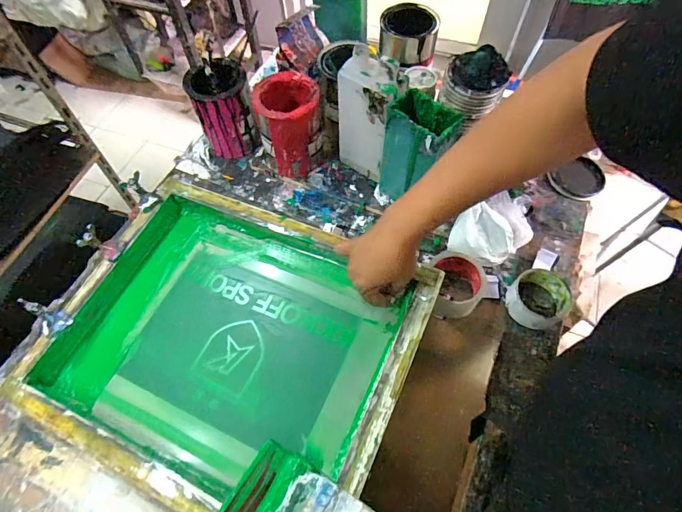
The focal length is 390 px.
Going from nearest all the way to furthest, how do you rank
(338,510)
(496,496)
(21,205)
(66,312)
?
(338,510), (496,496), (66,312), (21,205)

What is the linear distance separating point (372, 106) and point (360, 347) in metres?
0.355

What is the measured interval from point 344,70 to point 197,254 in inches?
14.76

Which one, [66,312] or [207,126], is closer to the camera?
[66,312]

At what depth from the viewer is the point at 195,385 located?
557mm

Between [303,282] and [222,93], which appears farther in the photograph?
[222,93]

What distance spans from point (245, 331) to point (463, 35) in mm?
2313

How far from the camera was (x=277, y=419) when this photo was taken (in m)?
0.526

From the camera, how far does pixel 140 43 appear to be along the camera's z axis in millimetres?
1827

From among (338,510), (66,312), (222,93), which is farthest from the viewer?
(222,93)

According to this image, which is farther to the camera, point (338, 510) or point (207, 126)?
point (207, 126)

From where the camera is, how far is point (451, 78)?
663 millimetres

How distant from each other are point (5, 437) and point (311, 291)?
1.564ft

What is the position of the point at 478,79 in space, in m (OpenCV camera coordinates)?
(0.228, -0.292, 0.651)

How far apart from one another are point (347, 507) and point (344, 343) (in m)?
0.272

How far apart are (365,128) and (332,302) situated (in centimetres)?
28.2

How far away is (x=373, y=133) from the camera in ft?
2.061

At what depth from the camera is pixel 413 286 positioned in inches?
21.75

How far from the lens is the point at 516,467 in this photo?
1.655ft

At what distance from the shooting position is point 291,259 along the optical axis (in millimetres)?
634

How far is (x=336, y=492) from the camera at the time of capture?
0.306 meters

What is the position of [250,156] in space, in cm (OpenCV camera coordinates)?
(-17.7, -19.4, 77.0)

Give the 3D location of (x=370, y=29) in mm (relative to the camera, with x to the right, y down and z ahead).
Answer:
(174, -1315, 2277)
